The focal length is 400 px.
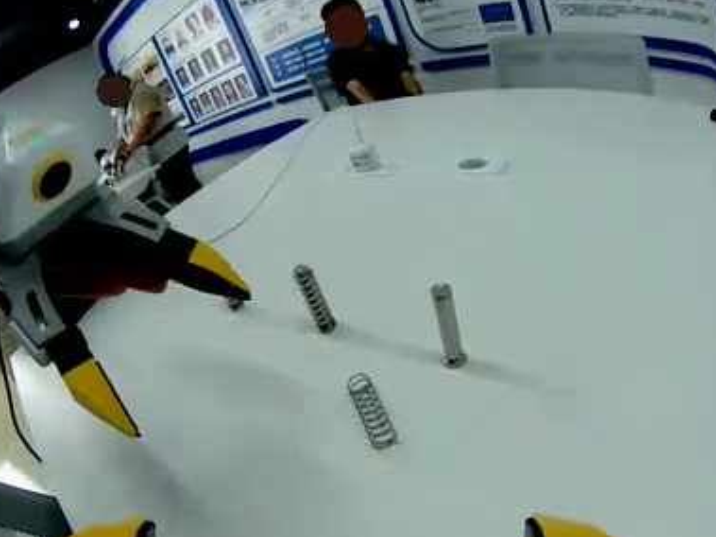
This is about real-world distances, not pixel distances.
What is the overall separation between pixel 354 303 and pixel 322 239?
143mm

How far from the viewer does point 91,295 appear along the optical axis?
0.732ft

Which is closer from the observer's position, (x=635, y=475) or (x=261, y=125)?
(x=635, y=475)

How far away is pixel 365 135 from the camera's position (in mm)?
833

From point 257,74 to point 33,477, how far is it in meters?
3.08

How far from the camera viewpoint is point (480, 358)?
0.24 meters

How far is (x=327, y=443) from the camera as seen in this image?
22.3 centimetres

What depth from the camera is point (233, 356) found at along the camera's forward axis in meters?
0.33

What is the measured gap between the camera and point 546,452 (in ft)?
0.57

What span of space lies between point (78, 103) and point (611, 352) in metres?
5.28

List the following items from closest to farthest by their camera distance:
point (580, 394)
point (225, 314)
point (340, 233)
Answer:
point (580, 394)
point (225, 314)
point (340, 233)

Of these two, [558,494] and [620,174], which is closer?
[558,494]

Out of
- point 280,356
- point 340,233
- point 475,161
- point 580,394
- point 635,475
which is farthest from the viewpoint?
point 475,161

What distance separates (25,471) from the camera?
1.39 metres

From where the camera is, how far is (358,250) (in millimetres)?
409

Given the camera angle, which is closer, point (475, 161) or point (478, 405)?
point (478, 405)

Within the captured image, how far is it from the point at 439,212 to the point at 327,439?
0.929ft

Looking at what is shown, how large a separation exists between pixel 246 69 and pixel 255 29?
1.229ft

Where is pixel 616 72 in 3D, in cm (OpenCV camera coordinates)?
(62.8, -51.4, 74.4)

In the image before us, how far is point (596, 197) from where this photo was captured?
14.57 inches

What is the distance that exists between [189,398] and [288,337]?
0.322 feet

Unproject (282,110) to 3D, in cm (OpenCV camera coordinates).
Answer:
(-56.7, -125.0, 290.9)

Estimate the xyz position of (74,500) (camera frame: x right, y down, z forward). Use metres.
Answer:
(-0.240, 0.183, 0.228)
